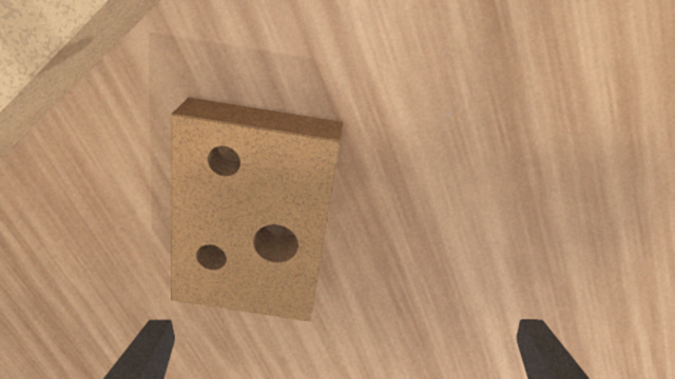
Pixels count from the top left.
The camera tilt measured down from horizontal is 63 deg.
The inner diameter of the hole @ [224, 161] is 0.011m.
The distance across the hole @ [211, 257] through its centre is 0.011m.
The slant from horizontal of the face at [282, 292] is 0 deg.
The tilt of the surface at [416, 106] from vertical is 90 deg.
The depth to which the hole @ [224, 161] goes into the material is 0.012m.
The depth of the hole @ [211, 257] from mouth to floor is 0.013m.
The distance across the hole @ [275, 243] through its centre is 0.016m.
